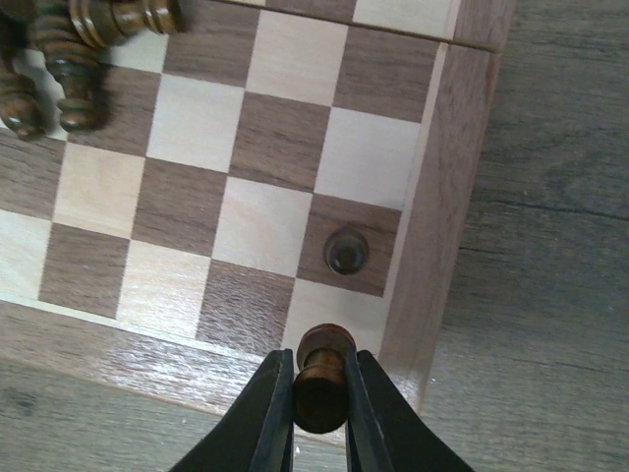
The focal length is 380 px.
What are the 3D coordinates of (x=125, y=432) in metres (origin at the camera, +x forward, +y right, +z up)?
(0.165, -0.081, -0.085)

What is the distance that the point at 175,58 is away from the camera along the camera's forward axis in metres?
0.13

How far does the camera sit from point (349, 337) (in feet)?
0.35

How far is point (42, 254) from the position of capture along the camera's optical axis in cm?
14.0

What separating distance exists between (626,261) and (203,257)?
16.2 cm

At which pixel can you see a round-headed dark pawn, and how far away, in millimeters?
[323, 378], 83 millimeters

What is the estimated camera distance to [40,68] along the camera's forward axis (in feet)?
0.45

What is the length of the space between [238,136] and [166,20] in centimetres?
4.2

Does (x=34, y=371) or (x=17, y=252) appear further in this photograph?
(x=34, y=371)

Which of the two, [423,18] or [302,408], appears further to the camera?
[423,18]

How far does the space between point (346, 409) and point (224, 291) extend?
2.67 inches

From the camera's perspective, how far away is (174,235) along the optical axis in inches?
5.35

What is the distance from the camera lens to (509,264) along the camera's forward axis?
0.497 feet

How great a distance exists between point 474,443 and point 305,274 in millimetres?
101

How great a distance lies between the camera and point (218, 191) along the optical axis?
0.13m

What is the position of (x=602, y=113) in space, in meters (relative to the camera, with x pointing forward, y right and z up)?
(0.148, 0.113, 0.048)

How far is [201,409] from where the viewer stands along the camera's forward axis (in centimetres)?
13.8

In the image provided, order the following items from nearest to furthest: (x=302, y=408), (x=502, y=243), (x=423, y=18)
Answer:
(x=302, y=408), (x=423, y=18), (x=502, y=243)
